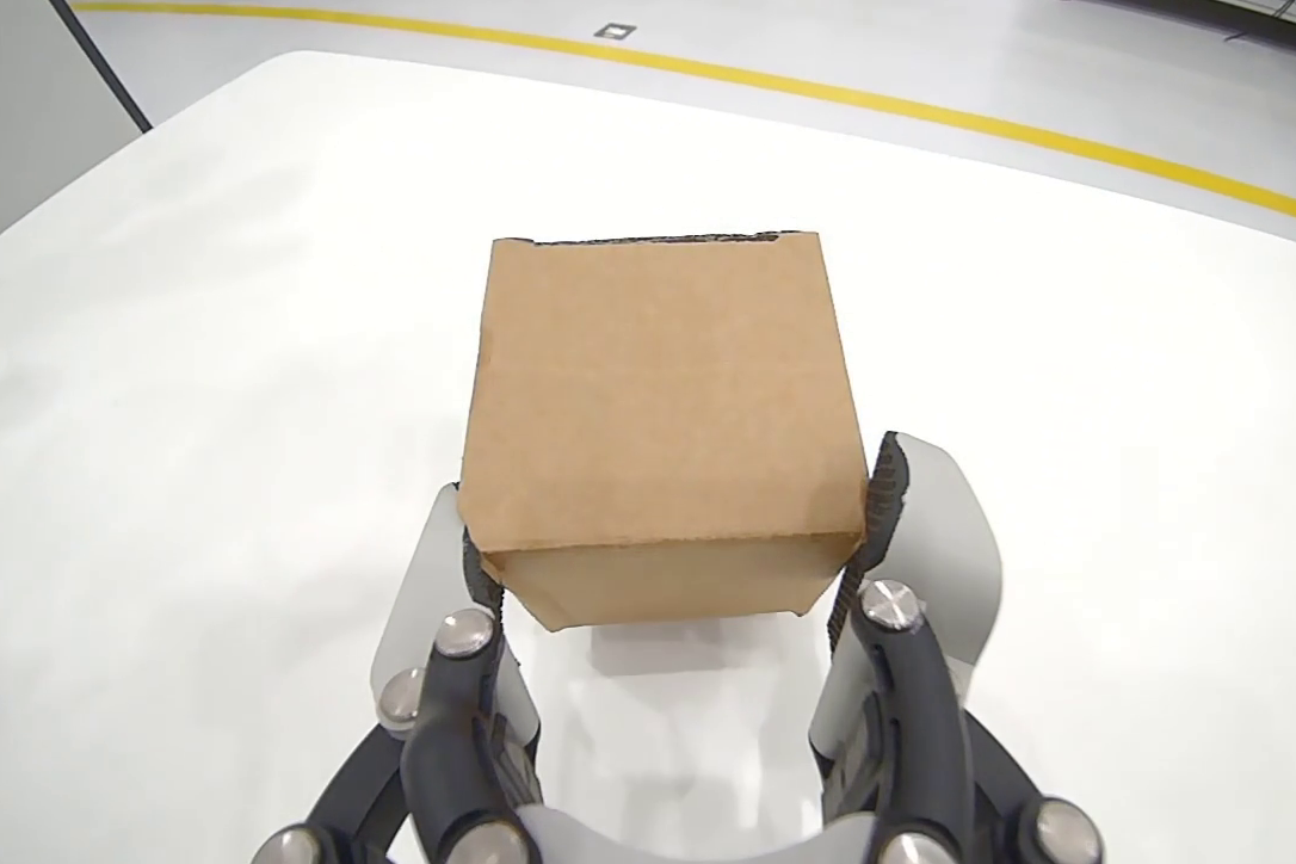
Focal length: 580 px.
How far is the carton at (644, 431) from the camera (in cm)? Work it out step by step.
Real size ≈ 8.3 cm
Edge pixels: (465, 435), (858, 427)
Size in pixels = √((858 − 465)² + (435 − 427)²) = 393 px
Distance = focal length × real size / size in pixels = 580 × 8.3 / 393 = 12.2 cm
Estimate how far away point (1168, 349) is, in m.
0.266
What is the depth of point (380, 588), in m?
0.222
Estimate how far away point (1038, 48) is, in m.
1.836
